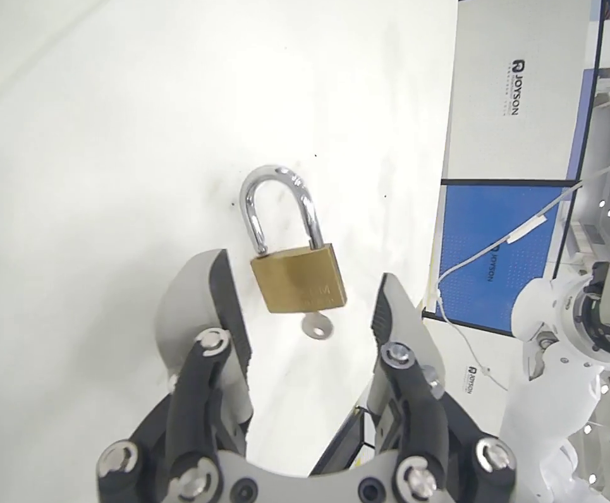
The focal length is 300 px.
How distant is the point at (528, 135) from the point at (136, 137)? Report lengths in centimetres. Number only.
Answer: 294.1
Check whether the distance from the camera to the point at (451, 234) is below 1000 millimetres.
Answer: Nope.
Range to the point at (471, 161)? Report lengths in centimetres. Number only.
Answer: 260.6
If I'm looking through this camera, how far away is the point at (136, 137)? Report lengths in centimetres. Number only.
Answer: 11.4
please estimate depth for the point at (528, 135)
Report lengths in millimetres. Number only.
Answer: 2292
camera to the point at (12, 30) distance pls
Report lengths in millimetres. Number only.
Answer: 83
